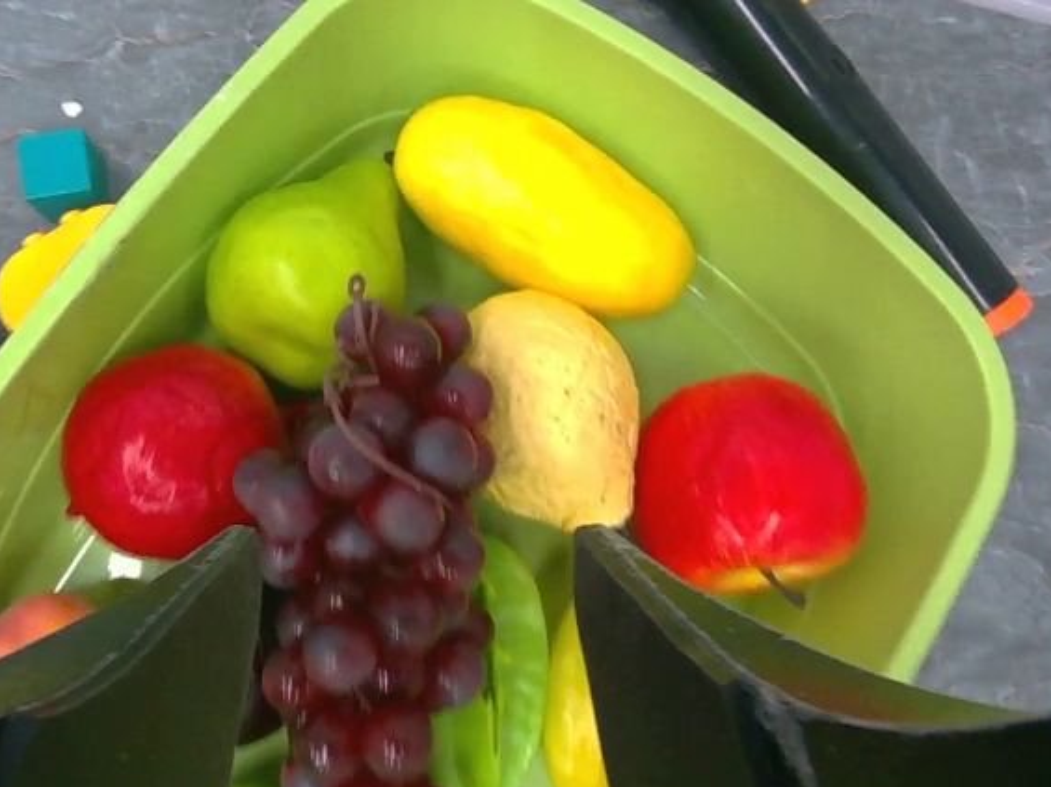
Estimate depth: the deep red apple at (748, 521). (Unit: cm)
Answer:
The camera is 25.7 cm from the deep red apple at (748, 521).
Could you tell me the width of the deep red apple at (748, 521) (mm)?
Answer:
73 mm wide.
